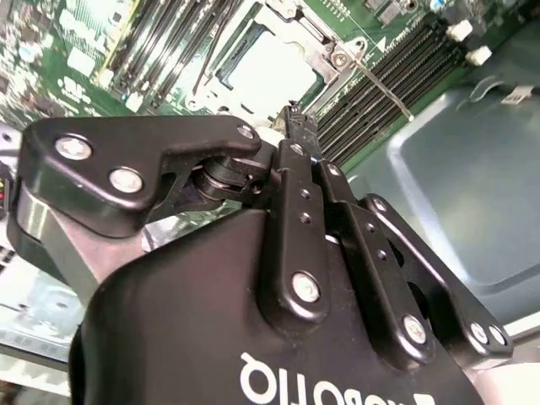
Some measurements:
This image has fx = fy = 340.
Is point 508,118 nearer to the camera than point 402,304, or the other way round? It's point 402,304.
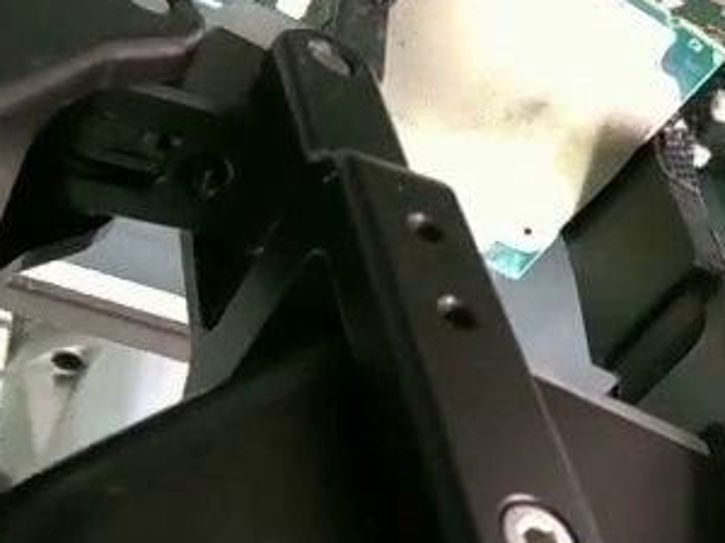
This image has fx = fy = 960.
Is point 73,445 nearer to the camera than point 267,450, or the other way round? It's point 267,450.
